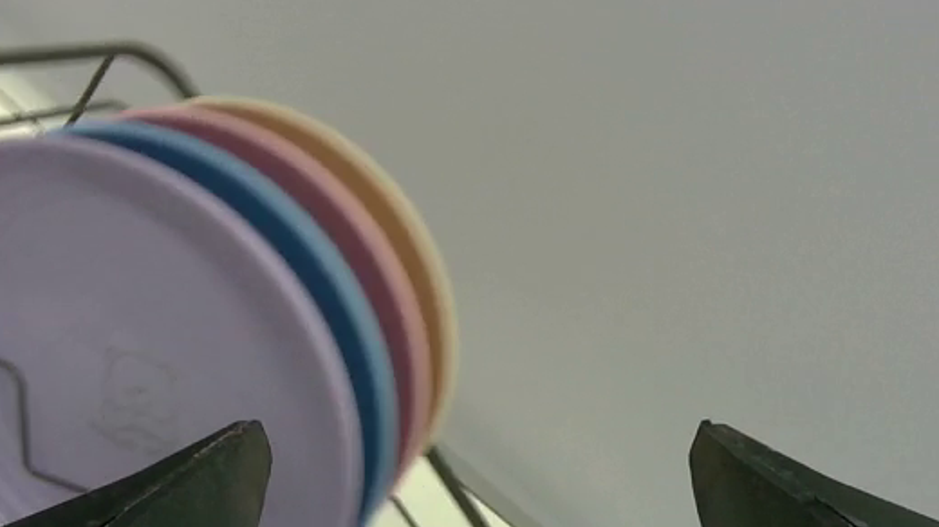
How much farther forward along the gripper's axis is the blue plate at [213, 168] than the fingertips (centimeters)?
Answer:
9.5 cm
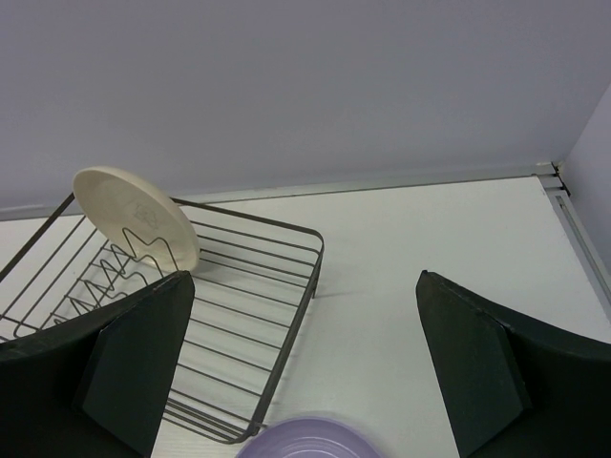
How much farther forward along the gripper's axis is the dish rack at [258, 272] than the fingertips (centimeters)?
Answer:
23.5 cm
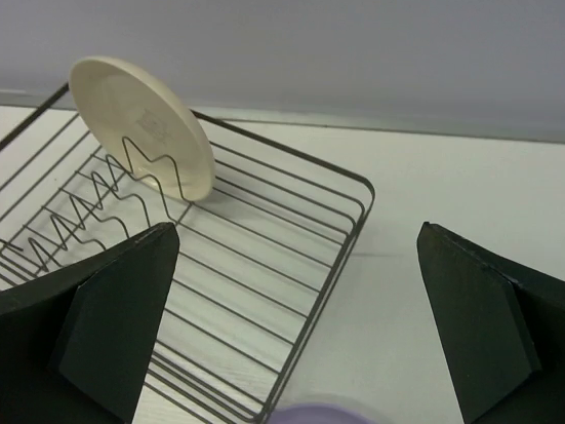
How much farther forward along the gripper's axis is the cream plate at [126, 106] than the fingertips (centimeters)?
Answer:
27.0 cm
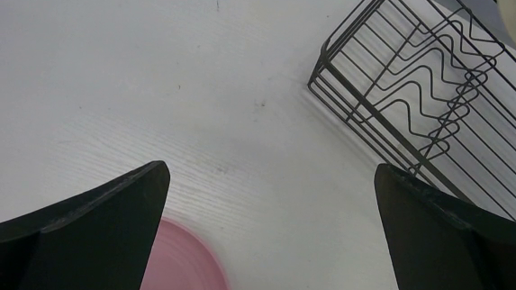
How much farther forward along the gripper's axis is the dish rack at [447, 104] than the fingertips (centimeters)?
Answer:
25.5 cm
